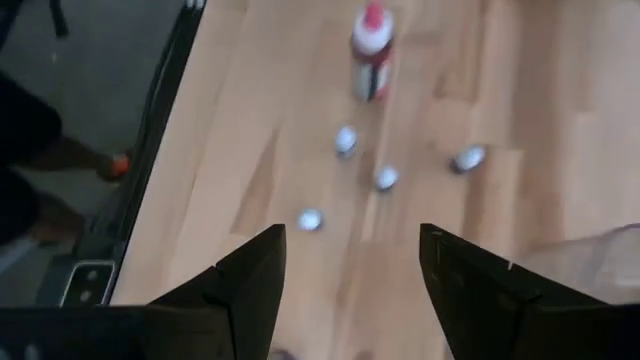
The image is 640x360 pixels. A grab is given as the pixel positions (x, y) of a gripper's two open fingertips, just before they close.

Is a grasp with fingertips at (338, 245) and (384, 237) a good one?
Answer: No

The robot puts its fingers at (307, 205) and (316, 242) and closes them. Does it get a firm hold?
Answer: Yes

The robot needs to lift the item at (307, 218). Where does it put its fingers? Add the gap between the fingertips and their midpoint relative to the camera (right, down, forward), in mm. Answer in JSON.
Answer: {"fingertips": [[309, 205], [318, 241]], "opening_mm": 34, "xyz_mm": [-10, 40, 299]}

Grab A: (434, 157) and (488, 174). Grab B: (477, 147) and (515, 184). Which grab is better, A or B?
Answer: A

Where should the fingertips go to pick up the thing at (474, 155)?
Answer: [[448, 149], [474, 179]]

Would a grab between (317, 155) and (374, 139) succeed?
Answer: Yes

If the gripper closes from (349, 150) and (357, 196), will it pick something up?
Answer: No

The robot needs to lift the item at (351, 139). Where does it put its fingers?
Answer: [[335, 134], [357, 161]]

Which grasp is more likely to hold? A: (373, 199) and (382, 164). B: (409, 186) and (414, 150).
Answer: A

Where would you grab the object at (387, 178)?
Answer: [[375, 167], [393, 200]]

